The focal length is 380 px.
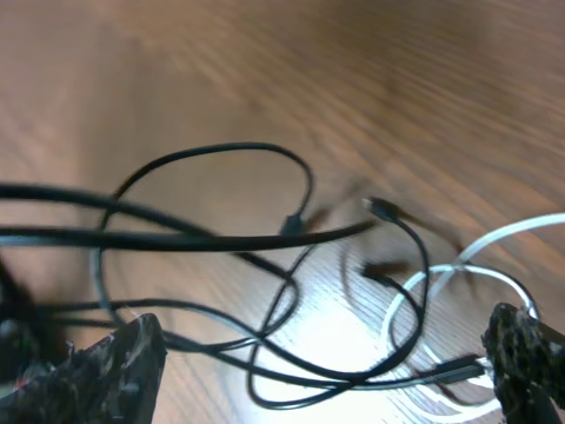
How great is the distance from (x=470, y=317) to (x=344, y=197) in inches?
5.25

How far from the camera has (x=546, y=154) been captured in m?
0.244

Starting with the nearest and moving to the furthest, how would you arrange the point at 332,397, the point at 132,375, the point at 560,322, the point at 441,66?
the point at 132,375
the point at 560,322
the point at 441,66
the point at 332,397

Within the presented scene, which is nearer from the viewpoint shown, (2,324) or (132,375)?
(132,375)

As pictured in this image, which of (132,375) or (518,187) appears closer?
(132,375)

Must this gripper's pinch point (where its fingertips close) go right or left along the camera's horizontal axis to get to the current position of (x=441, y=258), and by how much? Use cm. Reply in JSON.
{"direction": "right", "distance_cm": 11.0}

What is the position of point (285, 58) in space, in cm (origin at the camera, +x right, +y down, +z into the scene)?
(0.4, -14.8, 36.9)

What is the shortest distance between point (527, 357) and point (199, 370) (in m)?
0.358

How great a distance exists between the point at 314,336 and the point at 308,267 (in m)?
0.058

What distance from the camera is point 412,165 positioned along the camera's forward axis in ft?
0.959

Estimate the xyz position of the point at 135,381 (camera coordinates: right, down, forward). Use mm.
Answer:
(-31, 36, 85)

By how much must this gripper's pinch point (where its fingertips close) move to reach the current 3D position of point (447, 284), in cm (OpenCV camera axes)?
(11.3, 1.9, 17.5)

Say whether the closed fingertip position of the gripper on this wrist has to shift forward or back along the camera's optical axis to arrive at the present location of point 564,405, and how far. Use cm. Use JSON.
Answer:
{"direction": "back", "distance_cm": 2.7}

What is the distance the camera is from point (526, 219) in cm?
24.7

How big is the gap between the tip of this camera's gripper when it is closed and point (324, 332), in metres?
0.235

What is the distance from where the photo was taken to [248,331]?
35.9 centimetres

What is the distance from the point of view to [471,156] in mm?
270

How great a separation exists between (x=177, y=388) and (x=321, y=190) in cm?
25.2

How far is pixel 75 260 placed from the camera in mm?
512

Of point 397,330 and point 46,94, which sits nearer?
point 397,330

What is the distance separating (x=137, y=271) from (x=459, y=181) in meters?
0.354

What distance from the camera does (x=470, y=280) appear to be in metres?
0.262

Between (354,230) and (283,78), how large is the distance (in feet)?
0.540

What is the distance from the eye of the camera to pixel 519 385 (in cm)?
8.2

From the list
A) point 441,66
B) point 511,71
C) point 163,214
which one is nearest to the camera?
point 511,71

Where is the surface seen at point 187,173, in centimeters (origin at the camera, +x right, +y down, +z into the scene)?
(-10.1, -4.1, 42.2)

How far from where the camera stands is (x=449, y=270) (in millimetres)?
271
